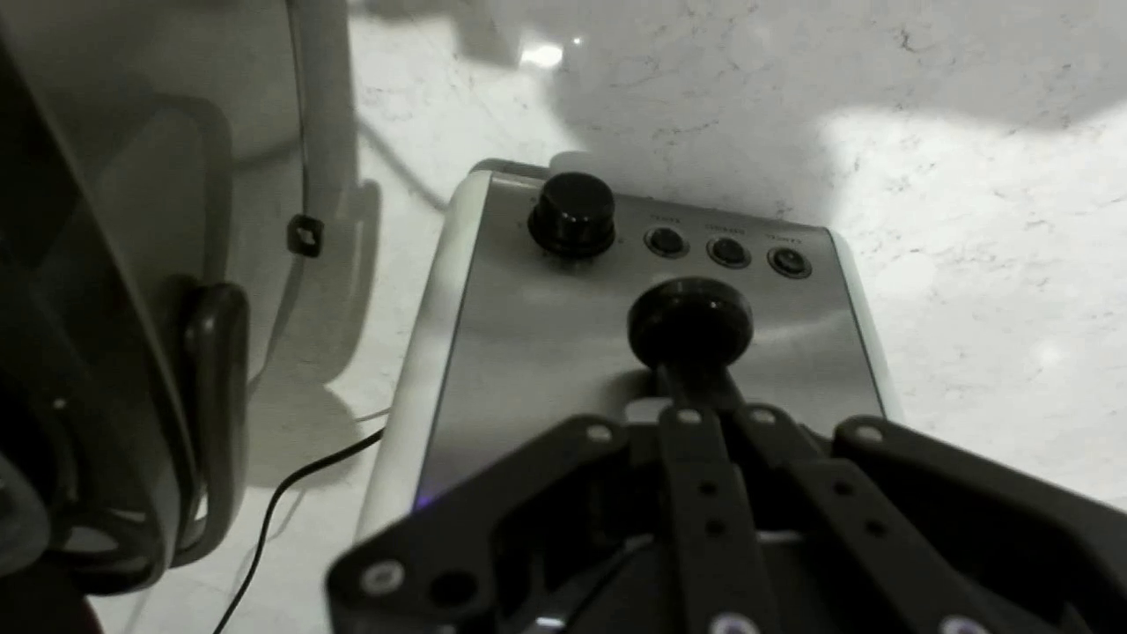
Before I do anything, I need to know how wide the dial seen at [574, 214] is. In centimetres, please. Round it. Maybe 3 centimetres.
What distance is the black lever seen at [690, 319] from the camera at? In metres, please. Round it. About 0.16 metres from the camera.
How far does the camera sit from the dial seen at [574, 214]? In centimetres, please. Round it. It's roughly 21 centimetres from the lens.
